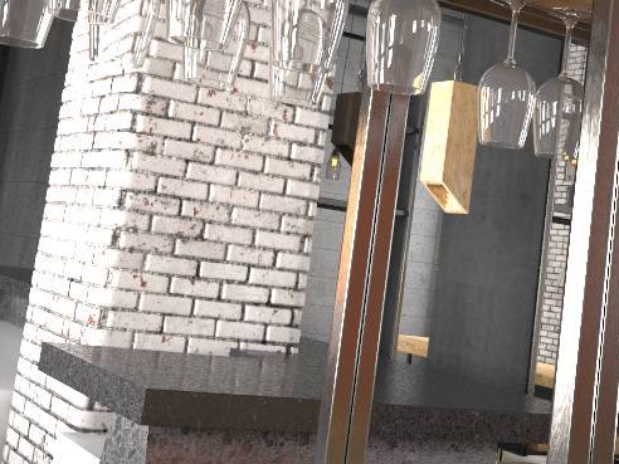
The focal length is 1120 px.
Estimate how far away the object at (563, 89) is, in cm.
202.6
